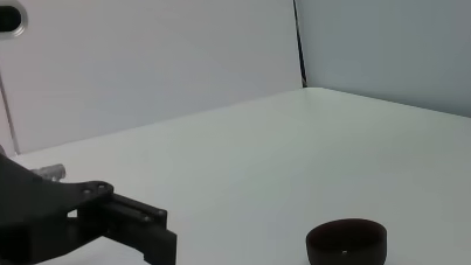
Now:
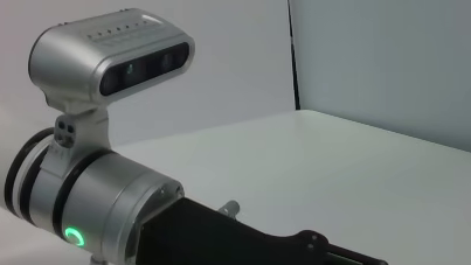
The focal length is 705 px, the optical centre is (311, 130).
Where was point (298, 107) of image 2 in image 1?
[305, 85]
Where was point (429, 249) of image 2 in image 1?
[444, 211]
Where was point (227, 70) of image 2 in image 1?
[233, 52]
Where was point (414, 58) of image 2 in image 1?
[418, 30]
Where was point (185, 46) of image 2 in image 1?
moved
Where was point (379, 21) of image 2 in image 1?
out of view
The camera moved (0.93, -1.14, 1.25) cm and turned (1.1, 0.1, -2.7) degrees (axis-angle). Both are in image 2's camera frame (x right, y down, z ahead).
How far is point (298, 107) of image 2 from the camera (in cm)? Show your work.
Same point in image 1: (305, 85)
Lens distortion: small
Without the rotation = (305, 85) rotated by (-1.1, -0.1, 2.7) degrees = (306, 98)
Shift in y = 98 - 107 = -9 px, too small to triangulate
Depth: about 101.9 cm
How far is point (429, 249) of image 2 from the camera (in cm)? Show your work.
Same point in image 1: (444, 211)
Lens distortion: small
Without the rotation = (444, 211) rotated by (-1.1, -0.1, 2.7) degrees = (439, 231)
Shift in y = 231 - 249 = -18 px
Pixels from centre = 231 - 130 = 101 px
Depth = (focal length * move down - pixels from centre * move ahead) / shift = (705 * (-1.14) - 101 * 1.25) / (-18) = (-803.7 - 126.25) / (-18) = -929.95 / (-18) = 51.7 cm
